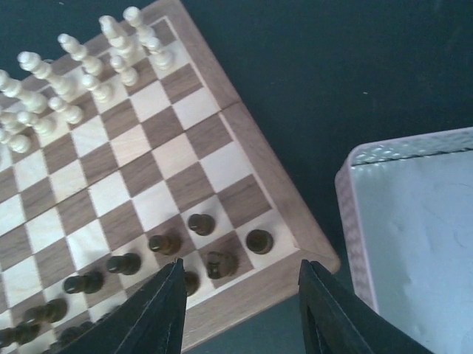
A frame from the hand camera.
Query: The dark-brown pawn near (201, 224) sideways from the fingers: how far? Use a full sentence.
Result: Seen from the wrist camera, the dark-brown pawn near (201, 224) is offset from the fingertips by 2.5 cm left.
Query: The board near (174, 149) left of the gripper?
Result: yes
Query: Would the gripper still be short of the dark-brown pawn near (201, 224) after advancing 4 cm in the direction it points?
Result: yes
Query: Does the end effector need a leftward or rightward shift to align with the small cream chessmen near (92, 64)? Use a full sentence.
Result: To bring the tool in line with the small cream chessmen near (92, 64), nudge it left.
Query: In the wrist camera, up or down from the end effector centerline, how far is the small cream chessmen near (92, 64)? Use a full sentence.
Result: In the tool frame, the up-or-down offset from the tool line to the small cream chessmen near (92, 64) is 5.1 cm up.
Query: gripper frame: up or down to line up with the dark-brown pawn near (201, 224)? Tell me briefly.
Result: The gripper should go down.
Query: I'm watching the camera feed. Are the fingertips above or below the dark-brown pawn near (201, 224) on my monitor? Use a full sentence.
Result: In the photo, the fingertips are below the dark-brown pawn near (201, 224).
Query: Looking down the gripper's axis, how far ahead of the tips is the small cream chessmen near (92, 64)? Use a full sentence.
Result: Along the tool axis, the small cream chessmen near (92, 64) sits beyond the tool tip by 20.3 cm.
